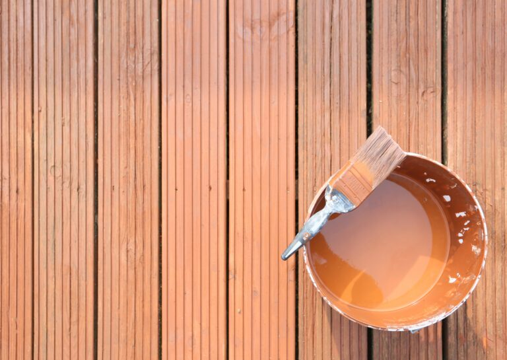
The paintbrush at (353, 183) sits 0.51 m from the camera.
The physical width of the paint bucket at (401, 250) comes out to 0.28 m.
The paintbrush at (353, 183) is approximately 0.05 m in width.
